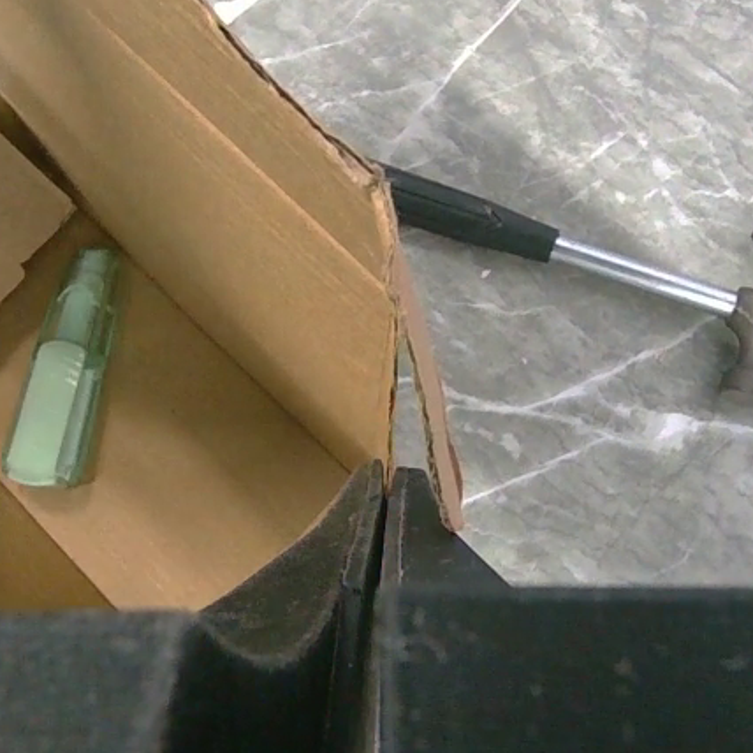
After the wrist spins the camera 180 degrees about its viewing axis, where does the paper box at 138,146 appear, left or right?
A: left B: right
B
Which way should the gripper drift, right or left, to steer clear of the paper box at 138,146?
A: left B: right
B
